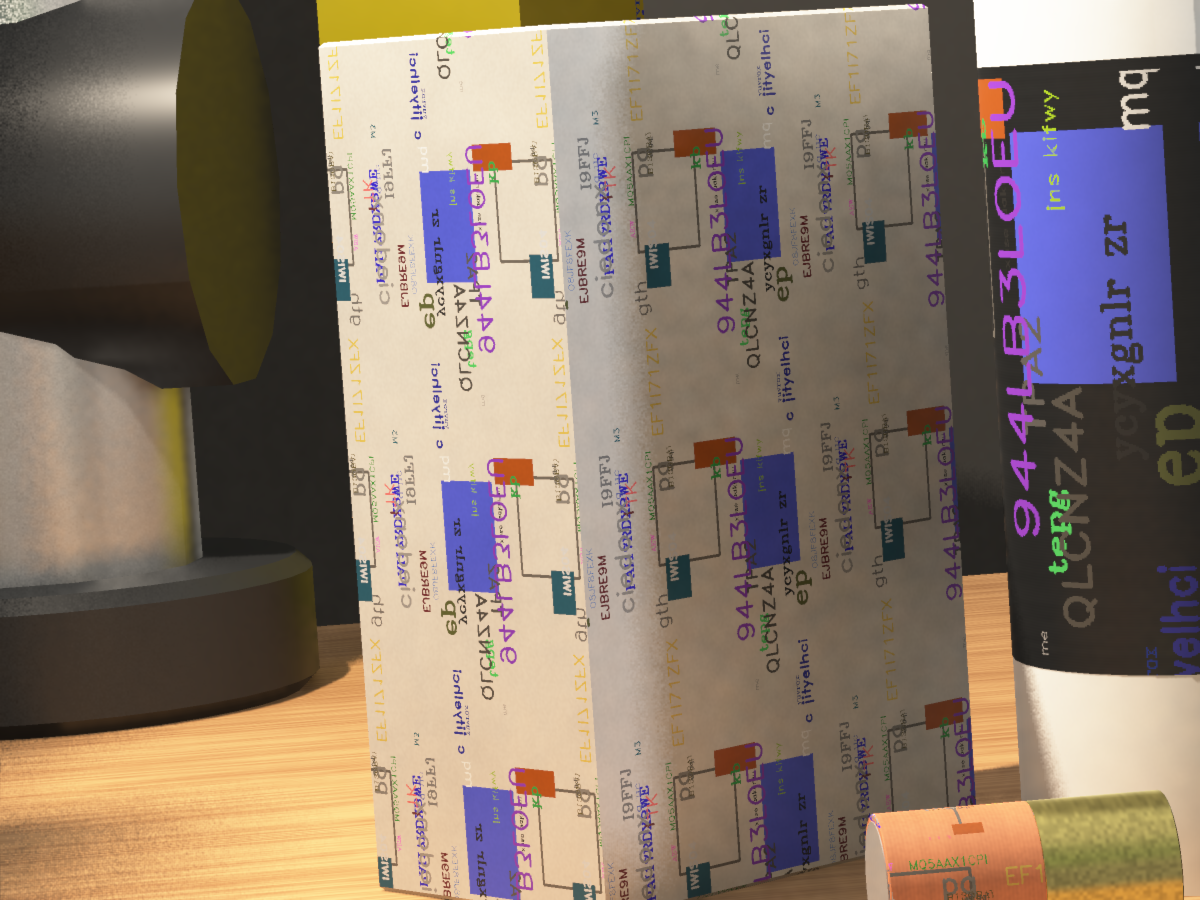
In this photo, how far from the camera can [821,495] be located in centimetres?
82.7

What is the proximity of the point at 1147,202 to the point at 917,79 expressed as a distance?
87mm

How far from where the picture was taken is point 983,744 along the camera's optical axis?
965 millimetres

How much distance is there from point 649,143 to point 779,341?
49 millimetres

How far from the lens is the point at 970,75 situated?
154.6 centimetres

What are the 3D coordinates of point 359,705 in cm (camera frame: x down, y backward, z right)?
(6.4, -109.3, -6.0)

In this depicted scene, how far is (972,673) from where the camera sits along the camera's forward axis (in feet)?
3.53

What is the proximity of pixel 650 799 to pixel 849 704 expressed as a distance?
0.05 metres

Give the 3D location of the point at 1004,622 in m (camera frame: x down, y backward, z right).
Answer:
(0.046, -1.167, 0.108)

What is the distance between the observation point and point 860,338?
2.735 ft

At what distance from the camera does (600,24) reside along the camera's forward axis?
787 mm

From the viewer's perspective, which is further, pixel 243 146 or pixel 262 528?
pixel 262 528

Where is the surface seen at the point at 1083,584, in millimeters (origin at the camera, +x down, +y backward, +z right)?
(24, -784, 87)

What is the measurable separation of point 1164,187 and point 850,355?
8.7cm

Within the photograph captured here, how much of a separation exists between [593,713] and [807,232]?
0.341 feet

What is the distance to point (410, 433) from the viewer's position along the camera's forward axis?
817mm

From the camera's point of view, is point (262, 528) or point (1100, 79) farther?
point (262, 528)

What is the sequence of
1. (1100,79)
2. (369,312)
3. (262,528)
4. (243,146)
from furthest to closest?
1. (262,528)
2. (243,146)
3. (369,312)
4. (1100,79)

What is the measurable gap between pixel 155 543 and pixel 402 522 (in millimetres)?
299

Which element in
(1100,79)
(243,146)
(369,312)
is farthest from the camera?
(243,146)

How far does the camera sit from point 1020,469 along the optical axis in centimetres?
79.6

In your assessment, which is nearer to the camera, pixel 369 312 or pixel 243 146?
pixel 369 312

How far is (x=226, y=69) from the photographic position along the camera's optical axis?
44.07 inches
